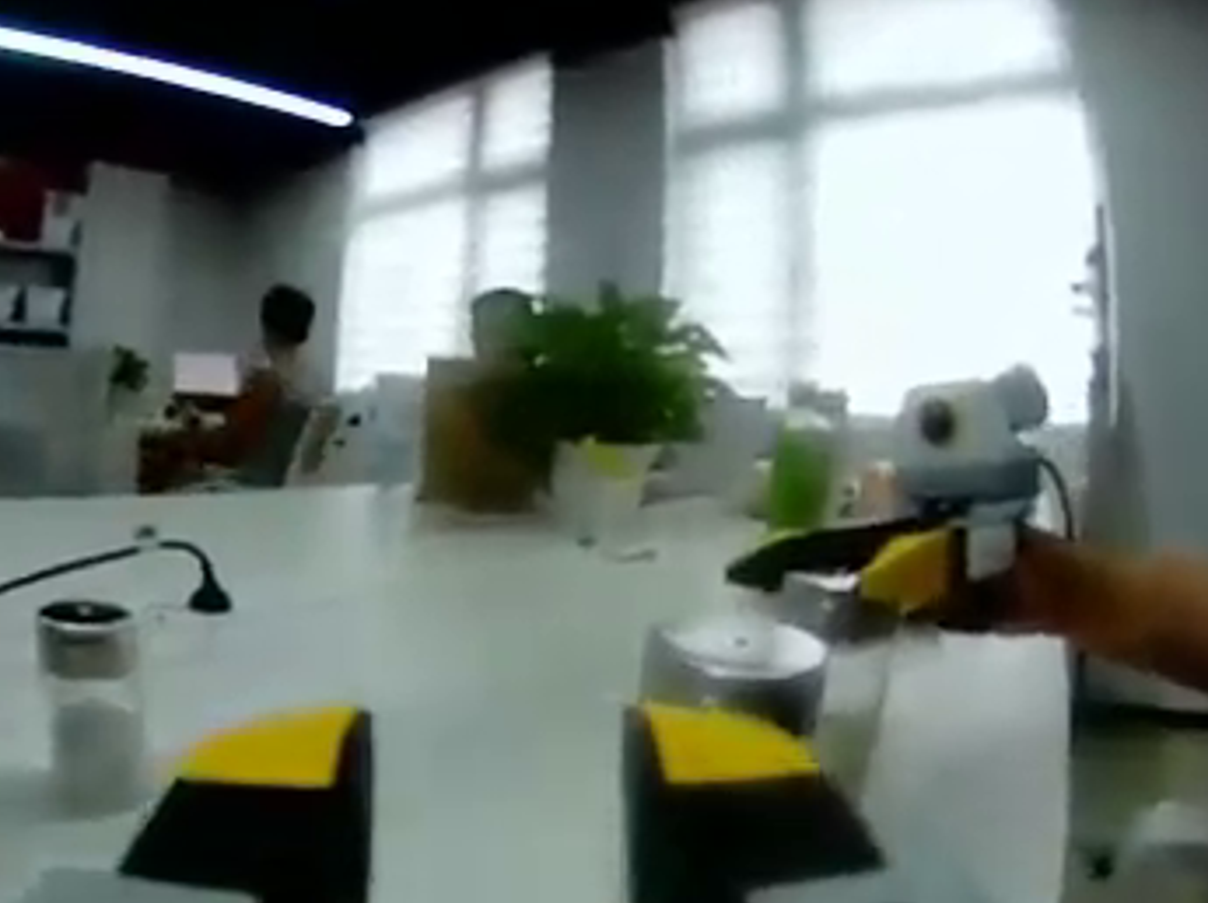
Operator: If the potted plant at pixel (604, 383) had been mistakenly moved to exactly where the seasoning bottle at pixel (89, 645) is, which way would it need to go back in the image, right or left?
A. left B. right
Robot: B
Operator: If the seasoning bottle at pixel (89, 645) were pushed toward the right edge of the photo, would it get horizontally farther from the potted plant?
A. no B. yes
Robot: A
Operator: Suppose both were swapped for identical balls at the same spots. Which ball would appear tinier, the seasoning bottle at pixel (89, 645) or the potted plant?
A. the potted plant B. the seasoning bottle
Robot: A
Operator: Counting pixel rows from the top of the image, which of the seasoning bottle at pixel (89, 645) or the potted plant has the higher row index?
A. the potted plant B. the seasoning bottle
Robot: B
